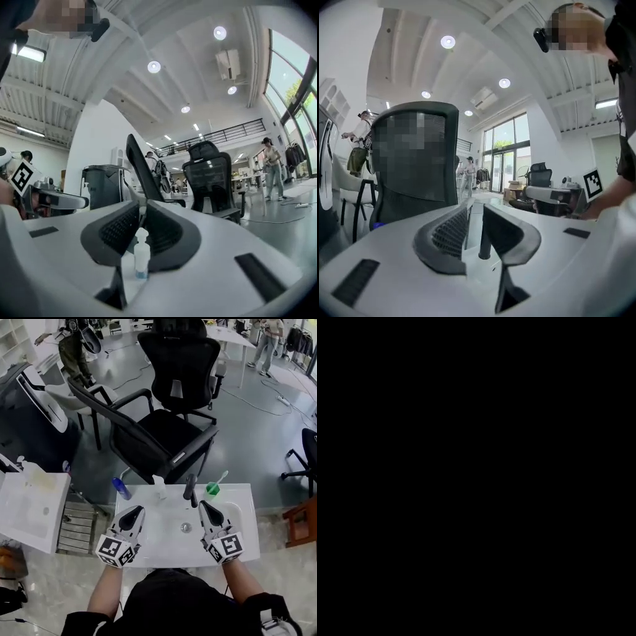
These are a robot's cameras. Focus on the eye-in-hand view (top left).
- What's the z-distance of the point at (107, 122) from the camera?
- approximately 250 cm
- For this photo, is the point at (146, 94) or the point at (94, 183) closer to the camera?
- the point at (94, 183)
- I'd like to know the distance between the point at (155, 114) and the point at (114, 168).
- approximately 632 cm
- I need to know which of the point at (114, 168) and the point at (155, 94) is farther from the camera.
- the point at (155, 94)
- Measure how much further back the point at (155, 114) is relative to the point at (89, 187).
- approximately 550 cm
